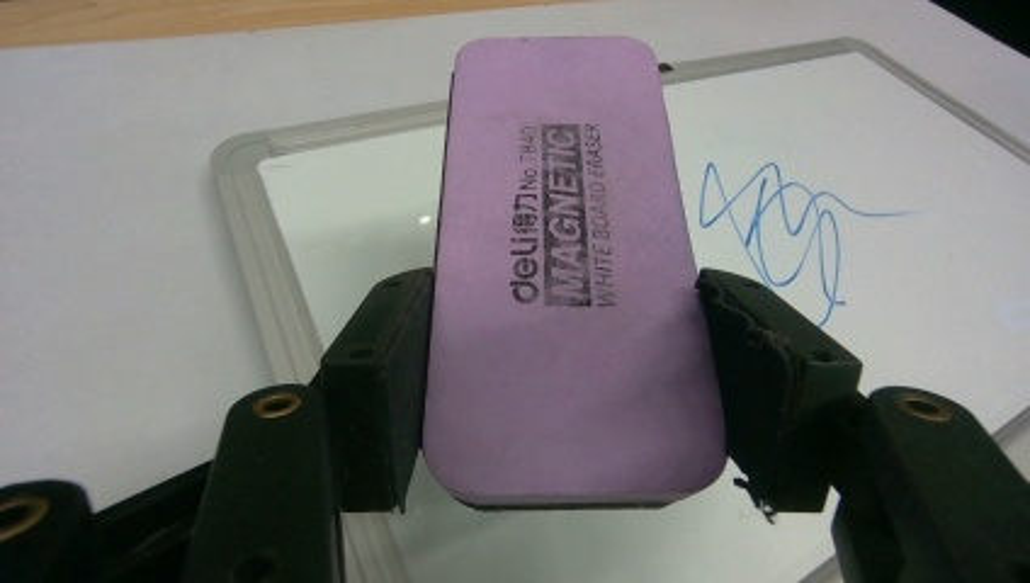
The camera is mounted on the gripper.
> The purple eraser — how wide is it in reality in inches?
I'd estimate 1.8 inches.
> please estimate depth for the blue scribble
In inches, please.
Roughly 10.1 inches.
